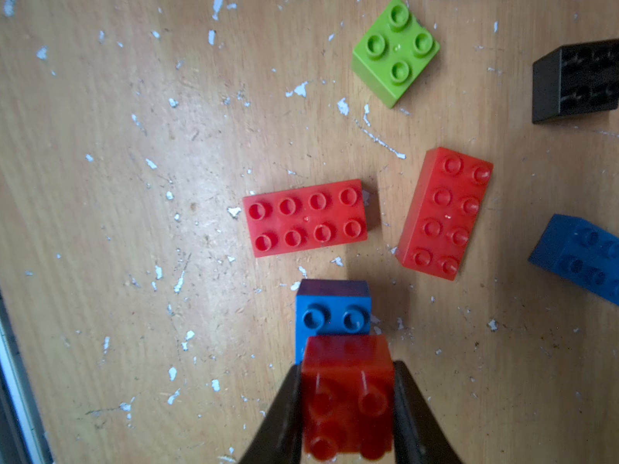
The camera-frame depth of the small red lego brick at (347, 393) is 7.8 centimetres.
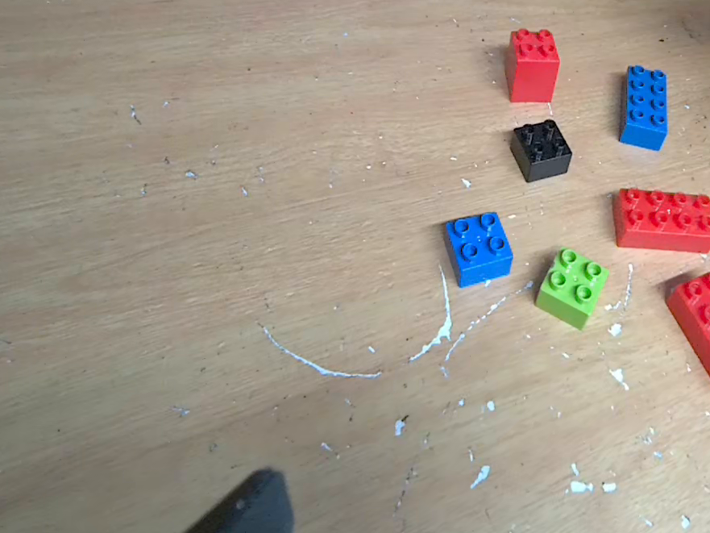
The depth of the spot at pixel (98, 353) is 32.5 centimetres.
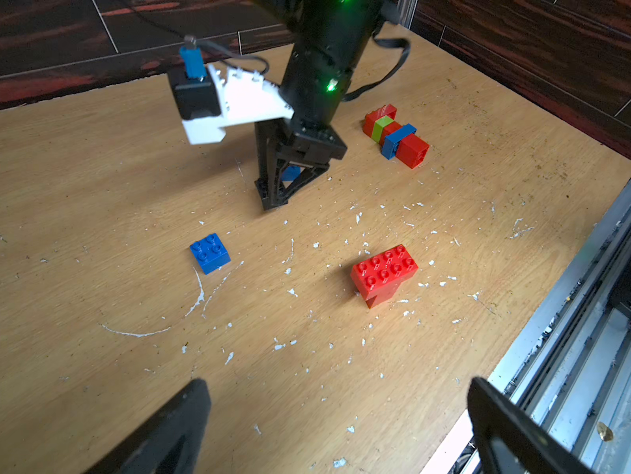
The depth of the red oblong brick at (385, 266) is 26.6 centimetres.
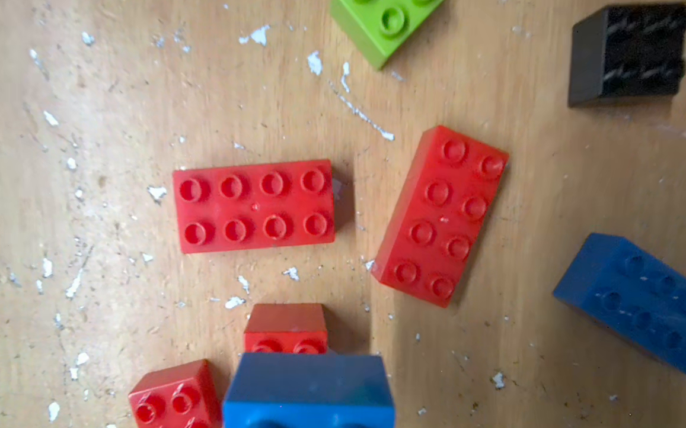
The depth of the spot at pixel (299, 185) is 16.0 centimetres.
